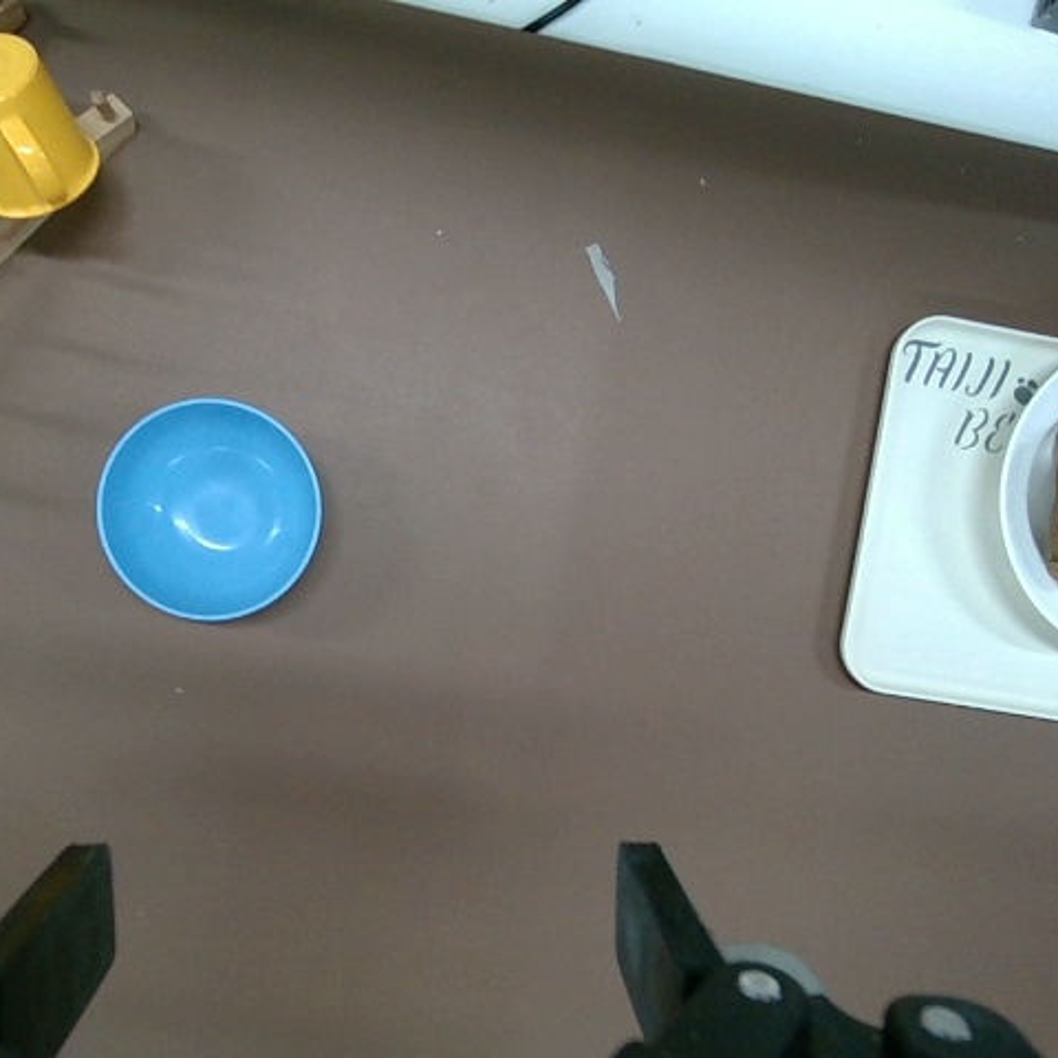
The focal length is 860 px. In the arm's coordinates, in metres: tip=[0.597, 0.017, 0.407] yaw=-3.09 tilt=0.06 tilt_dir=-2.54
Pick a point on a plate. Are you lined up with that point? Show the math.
Plate: at (210, 494)
Where the gripper would land: (378, 597)
Offset right in the picture ≈ -0.106 m
Offset up in the picture ≈ 0.071 m
Picture right, in the arm's axes = (cos(yaw), sin(yaw)) = (cos(-3.09), sin(-3.09)) = (-0.999, -0.052)
Picture up, in the arm's axes = (-sin(yaw), cos(yaw)) = (0.052, -0.999)
Move = offset right × picture right + offset up × picture up = -0.106 × (-0.999, -0.052) + 0.071 × (0.052, -0.999) = (0.110, -0.065) m
Goal = tip + move = (0.597, 0.017) + (0.110, -0.065) = (0.707, -0.048) m
Length of the move = √(0.110² + (-0.065)²) = 0.128 m
Lined up (within 0.02 m)? 0.128 ≥ 0.02, so no
